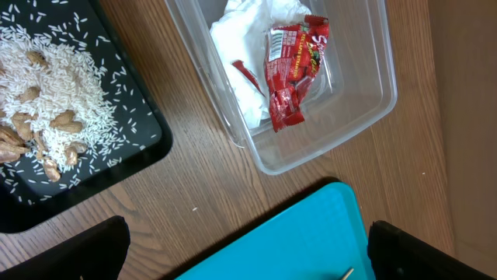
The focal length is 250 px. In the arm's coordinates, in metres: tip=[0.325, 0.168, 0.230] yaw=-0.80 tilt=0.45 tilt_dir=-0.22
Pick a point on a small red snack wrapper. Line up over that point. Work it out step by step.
Small red snack wrapper: pixel (297, 41)
Where the gripper would land: (177, 129)
Error right in the image ~ 0.120 m
Error up in the image ~ 0.099 m
Image right, in the arm's axes = (cos(yaw), sin(yaw)) = (cos(-0.80), sin(-0.80)) = (0.697, -0.717)
Image up, in the arm's axes = (-sin(yaw), cos(yaw)) = (0.717, 0.697)
Move = error right * image right + error up * image up = 0.120 * (0.697, -0.717) + 0.099 * (0.717, 0.697) = (0.155, -0.017) m
Goal = tip + move = (0.325, 0.168) + (0.155, -0.017) = (0.480, 0.151) m
Distance to move = sqrt(0.155**2 + (-0.017)**2) = 0.156 m
Lined up before moving (within 0.02 m)? 0.156 >= 0.02, so no
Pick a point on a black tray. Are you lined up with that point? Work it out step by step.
Black tray: pixel (23, 215)
Where the gripper would land: (177, 129)
Error right in the image ~ -0.164 m
Error up in the image ~ -0.084 m
Image right, in the arm's axes = (cos(yaw), sin(yaw)) = (cos(-0.80), sin(-0.80)) = (0.697, -0.717)
Image up, in the arm's axes = (-sin(yaw), cos(yaw)) = (0.717, 0.697)
Move = error right * image right + error up * image up = -0.164 * (0.697, -0.717) + (-0.084) * (0.717, 0.697) = (-0.175, 0.059) m
Goal = tip + move = (0.325, 0.168) + (-0.175, 0.059) = (0.150, 0.227) m
Distance to move = sqrt((-0.175)**2 + 0.059**2) = 0.185 m
Lined up (within 0.02 m)? 0.185 >= 0.02, so no
